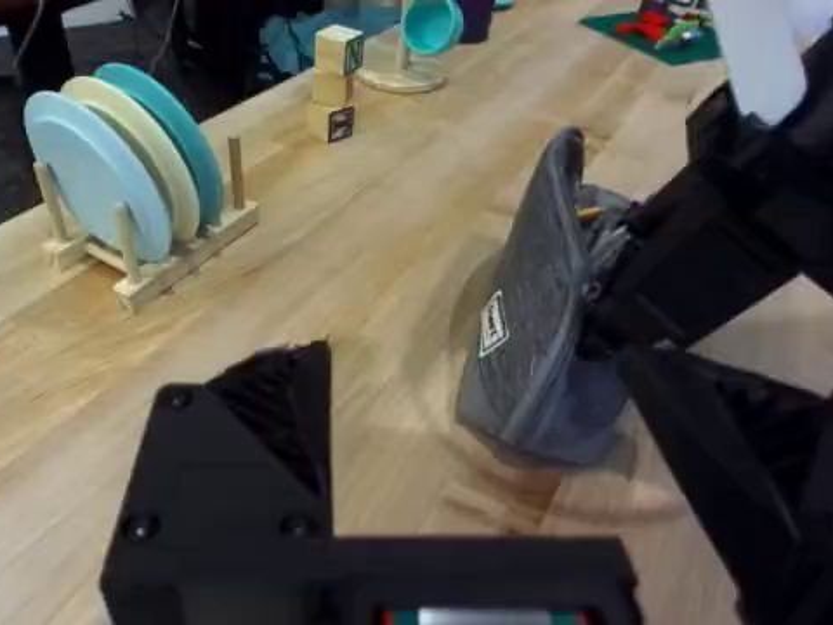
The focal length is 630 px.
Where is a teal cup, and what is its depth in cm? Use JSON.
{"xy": [429, 42], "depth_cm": 62.6}
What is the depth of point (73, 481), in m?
0.306
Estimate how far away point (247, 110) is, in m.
0.611
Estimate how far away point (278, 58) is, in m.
2.402
